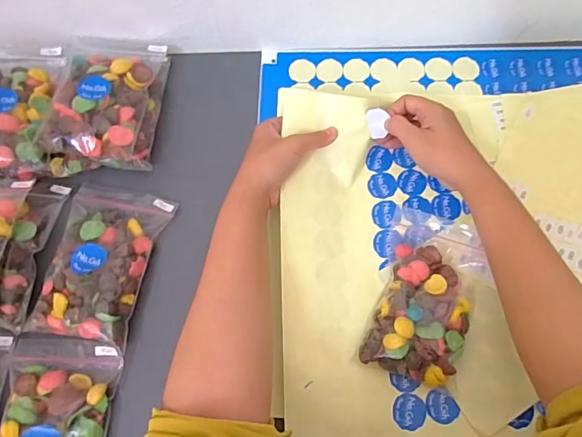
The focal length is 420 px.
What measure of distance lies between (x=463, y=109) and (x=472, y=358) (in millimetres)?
250

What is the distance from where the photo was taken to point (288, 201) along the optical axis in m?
0.402

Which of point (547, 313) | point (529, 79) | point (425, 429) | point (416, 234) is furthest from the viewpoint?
point (529, 79)

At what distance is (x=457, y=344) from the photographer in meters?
0.339

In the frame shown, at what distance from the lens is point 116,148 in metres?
0.417

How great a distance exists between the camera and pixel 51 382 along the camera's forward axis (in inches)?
15.42

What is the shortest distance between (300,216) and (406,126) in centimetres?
12.7

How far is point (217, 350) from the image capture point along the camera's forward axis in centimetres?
29.7

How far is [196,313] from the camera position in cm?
31.3

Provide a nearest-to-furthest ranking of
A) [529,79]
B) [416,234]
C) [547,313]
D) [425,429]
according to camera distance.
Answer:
[547,313], [425,429], [416,234], [529,79]

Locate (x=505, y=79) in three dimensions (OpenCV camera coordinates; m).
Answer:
(0.236, -0.153, 0.447)

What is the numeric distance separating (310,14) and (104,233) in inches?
11.67

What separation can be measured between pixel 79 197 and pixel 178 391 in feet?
0.825

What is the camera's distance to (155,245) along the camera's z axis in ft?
1.408

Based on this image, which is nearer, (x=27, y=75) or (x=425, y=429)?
(x=425, y=429)

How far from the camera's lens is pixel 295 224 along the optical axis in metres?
0.396

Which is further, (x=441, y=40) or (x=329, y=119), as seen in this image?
(x=441, y=40)

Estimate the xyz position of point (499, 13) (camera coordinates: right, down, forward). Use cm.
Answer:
(21.7, -21.3, 42.3)

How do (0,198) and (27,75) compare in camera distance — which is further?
(27,75)

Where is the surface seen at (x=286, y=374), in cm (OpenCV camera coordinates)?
(-0.3, 13.0, 35.4)

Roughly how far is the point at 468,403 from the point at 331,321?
0.445 feet

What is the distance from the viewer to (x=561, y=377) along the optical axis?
27.5 cm

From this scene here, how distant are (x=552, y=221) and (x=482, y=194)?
0.340 feet
